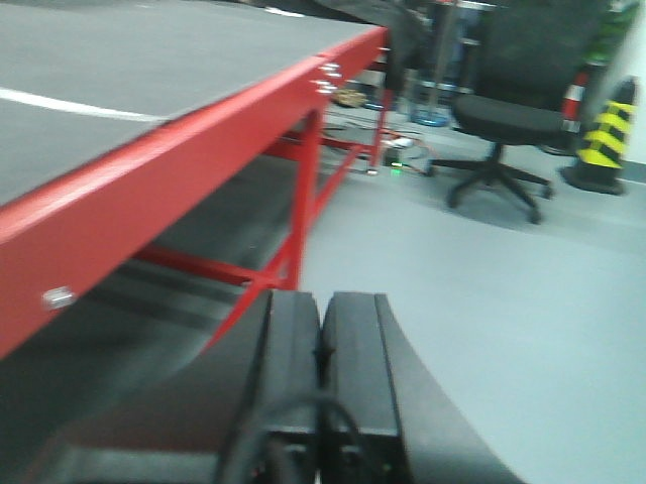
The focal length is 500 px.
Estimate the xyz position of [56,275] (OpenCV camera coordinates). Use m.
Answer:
(-0.193, 0.044, 0.378)

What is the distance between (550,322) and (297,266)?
0.907 metres

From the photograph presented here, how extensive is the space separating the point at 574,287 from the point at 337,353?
2.036 metres

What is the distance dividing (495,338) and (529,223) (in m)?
0.957

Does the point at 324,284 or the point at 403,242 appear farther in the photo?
the point at 403,242

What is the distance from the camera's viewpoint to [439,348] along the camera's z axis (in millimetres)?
1473

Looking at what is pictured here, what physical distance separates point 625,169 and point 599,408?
2168 millimetres

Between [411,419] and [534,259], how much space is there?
214.3 centimetres

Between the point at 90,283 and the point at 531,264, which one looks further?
the point at 531,264

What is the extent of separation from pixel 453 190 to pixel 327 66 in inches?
55.91

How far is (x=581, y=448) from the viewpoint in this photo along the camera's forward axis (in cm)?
121.4

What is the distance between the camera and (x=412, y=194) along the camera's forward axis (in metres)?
2.473

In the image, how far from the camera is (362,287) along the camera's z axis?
1.697 m

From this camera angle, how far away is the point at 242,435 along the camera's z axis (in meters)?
0.072

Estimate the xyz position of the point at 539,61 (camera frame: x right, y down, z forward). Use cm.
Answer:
(108.5, -74.7, 240.9)

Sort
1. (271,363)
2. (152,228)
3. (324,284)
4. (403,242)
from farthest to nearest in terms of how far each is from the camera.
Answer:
(403,242) > (324,284) > (152,228) > (271,363)

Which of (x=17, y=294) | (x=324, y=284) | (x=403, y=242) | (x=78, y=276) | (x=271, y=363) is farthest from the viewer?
(x=403, y=242)

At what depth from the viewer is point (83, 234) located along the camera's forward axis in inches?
15.46

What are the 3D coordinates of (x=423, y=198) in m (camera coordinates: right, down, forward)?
(0.544, -0.093, 2.449)

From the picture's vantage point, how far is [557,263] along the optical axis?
79.39 inches

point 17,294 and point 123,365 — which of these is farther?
point 123,365

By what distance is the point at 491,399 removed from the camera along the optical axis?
4.324 ft

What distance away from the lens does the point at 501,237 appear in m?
2.162
